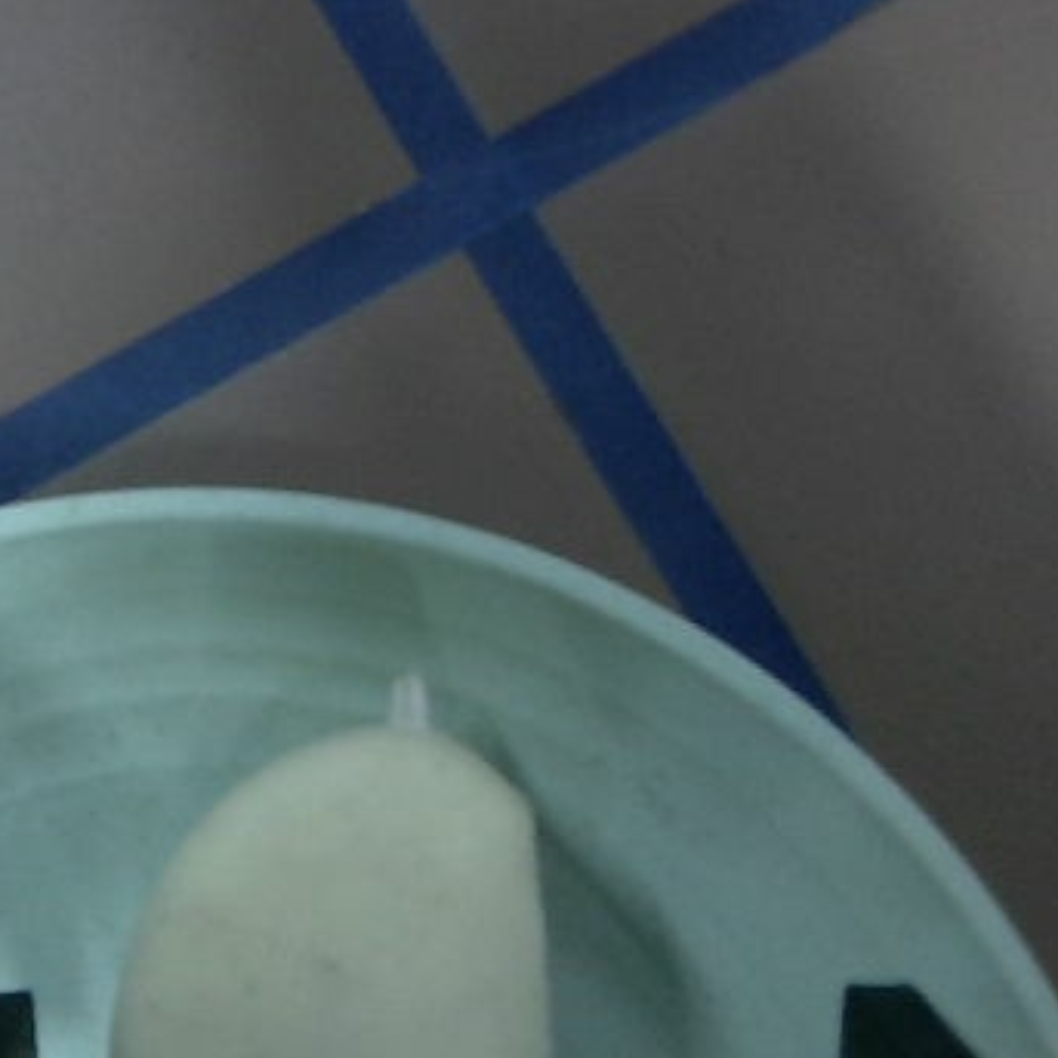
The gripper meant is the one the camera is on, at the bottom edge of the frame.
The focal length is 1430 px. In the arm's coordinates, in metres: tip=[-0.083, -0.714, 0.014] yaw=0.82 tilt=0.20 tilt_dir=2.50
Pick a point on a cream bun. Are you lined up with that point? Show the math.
Cream bun: pixel (343, 994)
Where the gripper would land: (430, 1032)
Error right in the image ~ -0.010 m
Error up in the image ~ 0.012 m
Image right, in the arm's axes = (cos(yaw), sin(yaw)) = (cos(0.82), sin(0.82)) = (0.682, 0.731)
Image up, in the arm's axes = (-sin(yaw), cos(yaw)) = (-0.731, 0.682)
Move = error right * image right + error up * image up = -0.010 * (0.682, 0.731) + 0.012 * (-0.731, 0.682) = (-0.016, 0.001) m
New position = tip + move = (-0.083, -0.714) + (-0.016, 0.001) = (-0.099, -0.713) m
Distance to move = sqrt((-0.016)**2 + 0.001**2) = 0.016 m
Lined up (within 0.02 m)? 0.016 < 0.02, so yes
